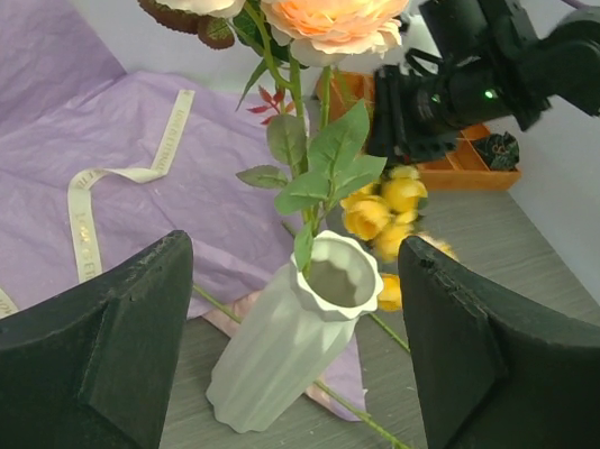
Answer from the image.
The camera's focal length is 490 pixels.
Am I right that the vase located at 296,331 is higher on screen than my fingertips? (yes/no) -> no
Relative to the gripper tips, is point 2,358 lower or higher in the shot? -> lower
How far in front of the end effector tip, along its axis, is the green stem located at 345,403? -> 7.1 centimeters
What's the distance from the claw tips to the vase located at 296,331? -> 21.6 centimeters
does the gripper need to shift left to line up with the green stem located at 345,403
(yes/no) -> no
